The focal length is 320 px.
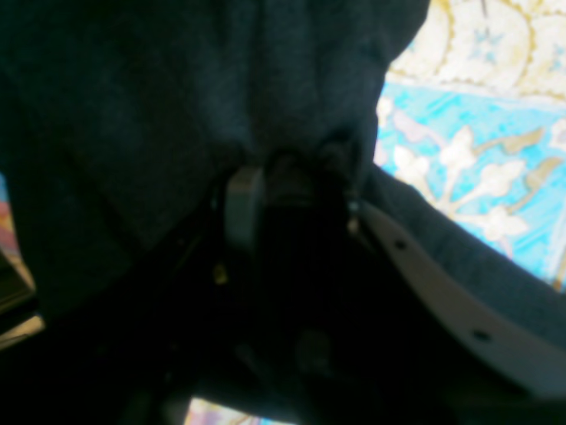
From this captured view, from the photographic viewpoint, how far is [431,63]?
4.50 inches

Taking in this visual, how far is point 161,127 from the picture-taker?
107 millimetres

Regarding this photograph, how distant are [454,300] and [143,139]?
0.100 meters

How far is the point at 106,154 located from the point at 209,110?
3.7cm

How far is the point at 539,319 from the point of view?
0.114m

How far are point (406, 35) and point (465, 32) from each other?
2.1 centimetres

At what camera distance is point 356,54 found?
0.334 ft

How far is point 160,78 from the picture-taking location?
10.5 cm

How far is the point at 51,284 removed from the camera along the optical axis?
11.3cm

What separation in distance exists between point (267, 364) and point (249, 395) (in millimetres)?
15

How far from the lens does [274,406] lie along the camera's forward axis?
4.56 inches

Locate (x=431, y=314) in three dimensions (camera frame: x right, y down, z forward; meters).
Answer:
(0.027, 0.019, 0.059)

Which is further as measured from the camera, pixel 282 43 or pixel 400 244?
pixel 282 43

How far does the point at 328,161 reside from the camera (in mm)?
107

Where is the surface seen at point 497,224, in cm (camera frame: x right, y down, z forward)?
(8.1, 0.5, 12.1)

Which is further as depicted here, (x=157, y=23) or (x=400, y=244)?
(x=157, y=23)

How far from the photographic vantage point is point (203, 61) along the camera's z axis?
0.103 m

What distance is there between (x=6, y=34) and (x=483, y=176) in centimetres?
17.0

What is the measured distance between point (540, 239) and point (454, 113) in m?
0.058

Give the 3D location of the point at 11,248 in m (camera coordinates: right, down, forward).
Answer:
(-0.109, 0.014, 0.129)

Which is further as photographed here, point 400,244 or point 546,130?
point 546,130
